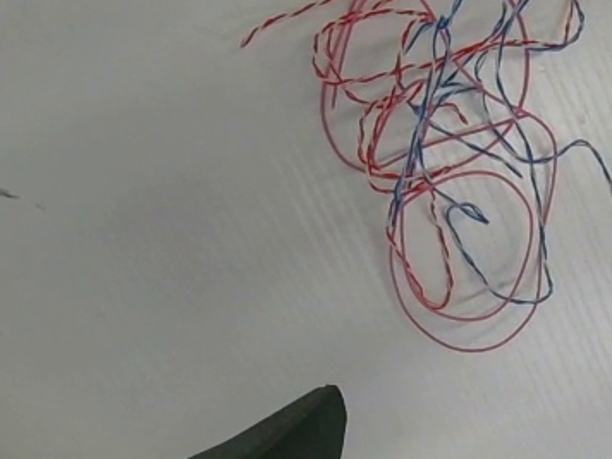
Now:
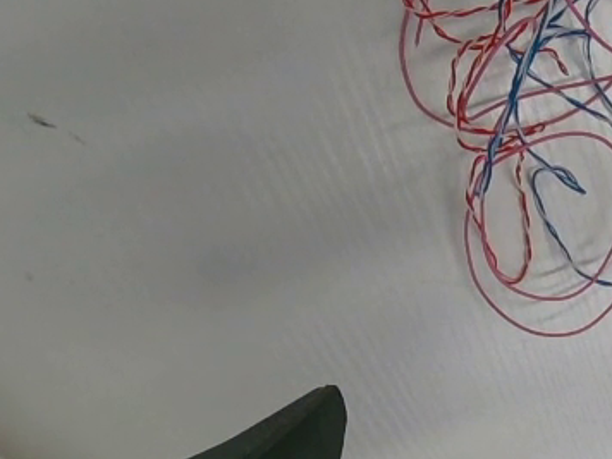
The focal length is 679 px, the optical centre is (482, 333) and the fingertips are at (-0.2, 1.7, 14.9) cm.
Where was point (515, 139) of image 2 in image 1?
[423, 181]
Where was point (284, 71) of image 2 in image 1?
[221, 138]
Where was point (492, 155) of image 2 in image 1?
[400, 195]
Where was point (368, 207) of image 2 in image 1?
[303, 250]
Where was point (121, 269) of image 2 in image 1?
[84, 318]
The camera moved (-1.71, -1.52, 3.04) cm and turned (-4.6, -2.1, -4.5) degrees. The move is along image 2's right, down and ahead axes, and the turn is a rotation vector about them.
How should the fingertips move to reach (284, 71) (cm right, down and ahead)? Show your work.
Same point in image 1: (221, 138)
Lens distortion: small
Corrected for the turn = (221, 138) rotated by (4.6, 2.1, 4.5) degrees = (261, 61)
Disparity in x = 261 - 284 = -23 px
Pixels from centre = 261 - 482 = -221 px
Depth = (focal length · move right - pixels from centre · move ahead) / disparity = (679 · (-1.71) - (-221) · 3.04) / (-23) = (-1161.09 - (-671.84)) / (-23) = -489.25 / (-23) = 21.3 cm
Right of the camera = (x - centre x) · depth / focal length = (284 - 482) · 21.3 / 679 = -6.2 cm
Down from the camera = (y - centre y) · depth / focal length = (71 - 333) · 21.3 / 679 = -8.2 cm
From the fingertips = (right, down, depth) - fingertips = (-6.2, -8.2, 21.3) - (-0.2, 1.7, 14.9) = (-6.0, -9.9, 6.4) cm
Would closing now pinch that exact spot? no
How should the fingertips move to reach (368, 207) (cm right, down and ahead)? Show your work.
Same point in image 1: (303, 250)
Lens distortion: small
Corrected for the turn = (303, 250) rotated by (4.6, 2.1, 4.5) degrees = (336, 182)
Disparity in x = 336 - 368 = -32 px
Pixels from centre = 336 - 482 = -146 px
Depth = (focal length · move right - pixels from centre · move ahead) / disparity = (679 · (-1.71) - (-146) · 3.04) / (-32) = (-1161.09 - (-443.84)) / (-32) = -717.25 / (-32) = 22.4 cm
Right of the camera = (x - centre x) · depth / focal length = (368 - 482) · 22.4 / 679 = -3.8 cm
Down from the camera = (y - centre y) · depth / focal length = (207 - 333) · 22.4 / 679 = -4.2 cm
From the fingertips = (right, down, depth) - fingertips = (-3.8, -4.2, 22.4) - (-0.2, 1.7, 14.9) = (-3.6, -5.9, 7.5) cm
Would closing now pinch that exact spot? no
